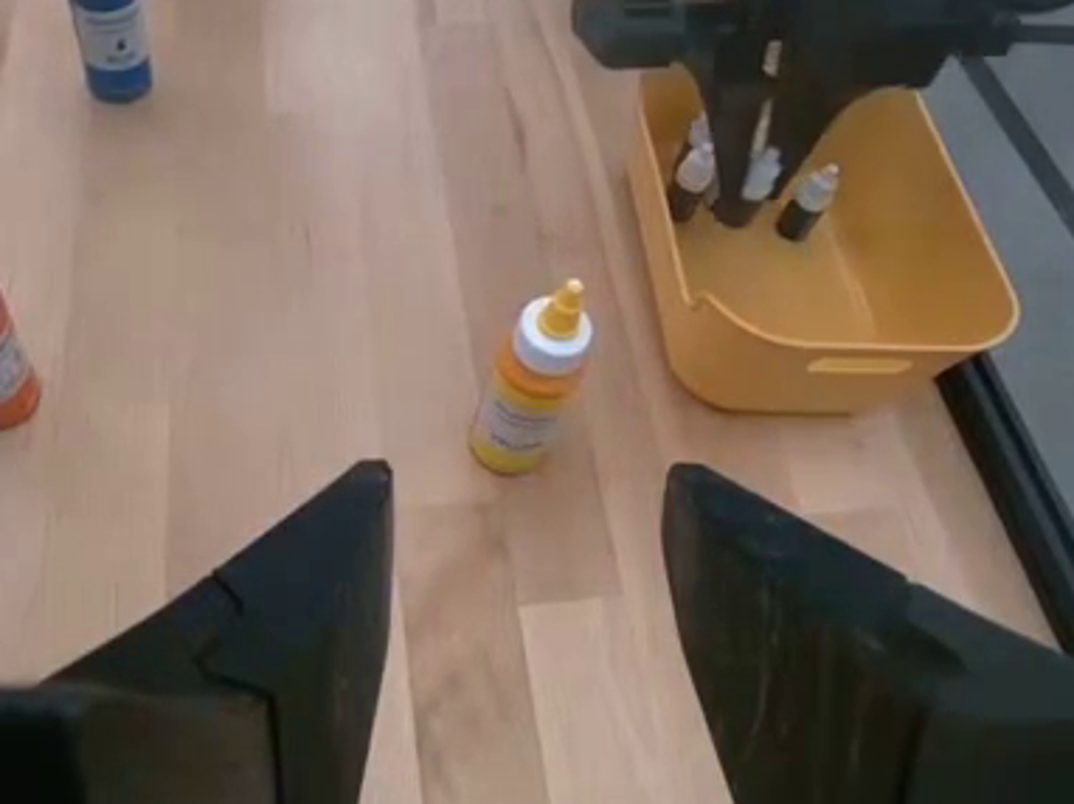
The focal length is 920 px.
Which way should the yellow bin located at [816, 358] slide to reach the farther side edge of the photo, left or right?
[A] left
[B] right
[A]
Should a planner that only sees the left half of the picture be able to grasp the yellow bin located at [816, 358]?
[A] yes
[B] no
[B]
